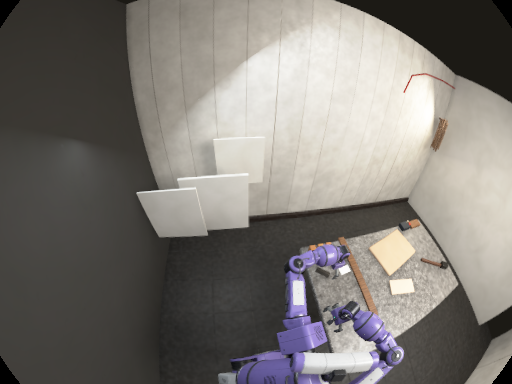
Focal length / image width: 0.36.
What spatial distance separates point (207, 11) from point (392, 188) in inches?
139.47

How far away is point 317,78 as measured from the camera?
142.1 cm

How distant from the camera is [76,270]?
1.875 feet

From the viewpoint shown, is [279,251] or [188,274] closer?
[188,274]

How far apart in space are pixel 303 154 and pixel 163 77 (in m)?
1.623

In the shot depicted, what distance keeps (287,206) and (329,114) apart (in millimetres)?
1318

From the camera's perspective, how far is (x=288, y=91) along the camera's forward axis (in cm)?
149.0

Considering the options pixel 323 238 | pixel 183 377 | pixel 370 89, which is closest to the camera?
pixel 183 377

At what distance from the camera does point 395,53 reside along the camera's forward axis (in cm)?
119.0

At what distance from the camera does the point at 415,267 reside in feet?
3.630

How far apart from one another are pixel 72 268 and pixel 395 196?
4.244 meters

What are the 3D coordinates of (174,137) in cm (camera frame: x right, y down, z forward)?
(-79.9, -53.4, 162.2)

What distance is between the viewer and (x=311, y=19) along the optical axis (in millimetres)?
1034

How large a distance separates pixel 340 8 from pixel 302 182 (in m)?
2.034

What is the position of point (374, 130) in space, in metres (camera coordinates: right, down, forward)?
(1.459, -0.757, 1.841)

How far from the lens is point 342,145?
1941 mm

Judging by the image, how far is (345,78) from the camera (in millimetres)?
1424

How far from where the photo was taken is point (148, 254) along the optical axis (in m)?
1.517

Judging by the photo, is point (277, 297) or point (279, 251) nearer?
point (277, 297)

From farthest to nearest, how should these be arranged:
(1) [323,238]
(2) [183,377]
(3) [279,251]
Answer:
1. (1) [323,238]
2. (3) [279,251]
3. (2) [183,377]

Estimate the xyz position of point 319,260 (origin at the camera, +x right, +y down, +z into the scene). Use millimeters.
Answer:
(335, 362, 882)

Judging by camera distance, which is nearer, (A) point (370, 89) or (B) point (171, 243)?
(A) point (370, 89)

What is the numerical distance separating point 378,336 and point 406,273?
974mm
